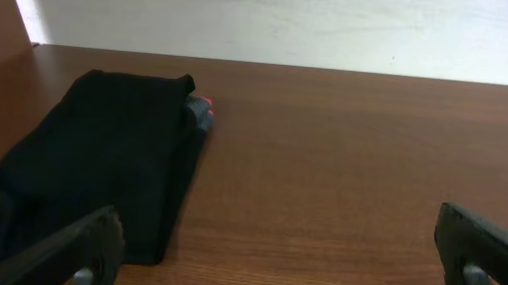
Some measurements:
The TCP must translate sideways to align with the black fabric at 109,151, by 17 centimetres left.
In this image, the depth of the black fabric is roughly 32 centimetres.
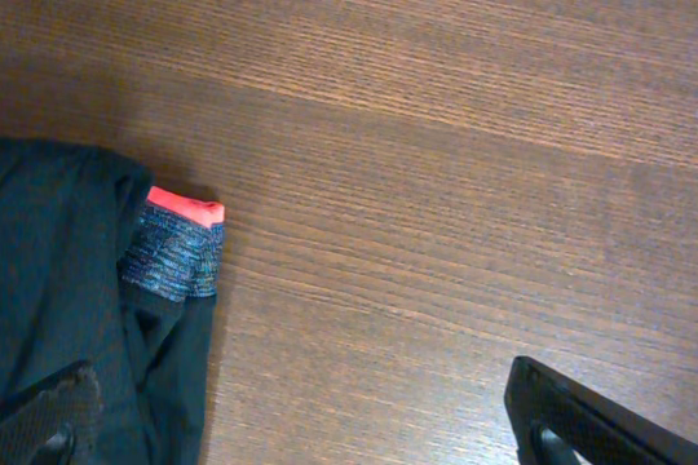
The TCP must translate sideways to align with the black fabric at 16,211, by 13 centimetres left.
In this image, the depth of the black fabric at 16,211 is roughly 18 centimetres.
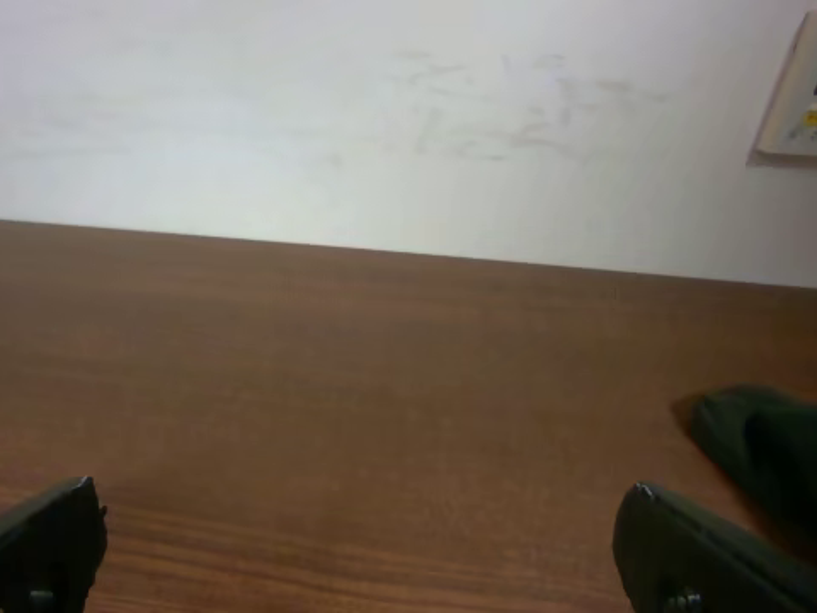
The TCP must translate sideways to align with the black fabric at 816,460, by 26 centimetres right.
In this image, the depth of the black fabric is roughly 31 centimetres.
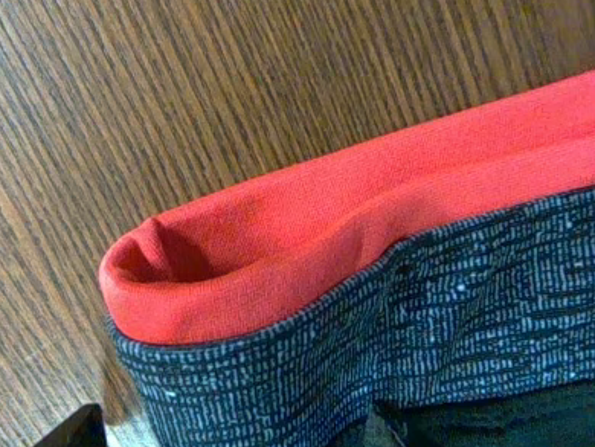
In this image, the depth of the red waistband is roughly 7 centimetres.
